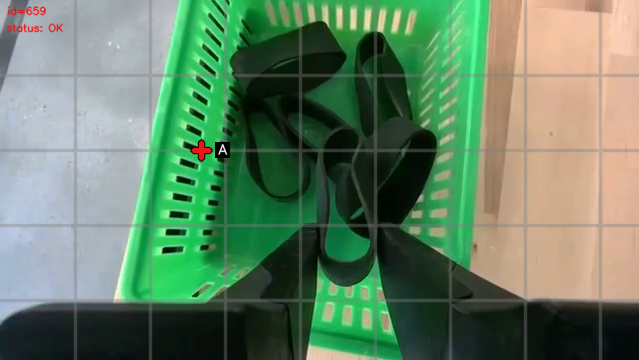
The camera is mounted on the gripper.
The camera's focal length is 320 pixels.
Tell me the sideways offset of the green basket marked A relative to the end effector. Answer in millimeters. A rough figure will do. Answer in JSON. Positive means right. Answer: {"right_mm": -61}
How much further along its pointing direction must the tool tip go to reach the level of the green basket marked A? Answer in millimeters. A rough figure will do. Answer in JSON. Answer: {"answer_mm": 37}
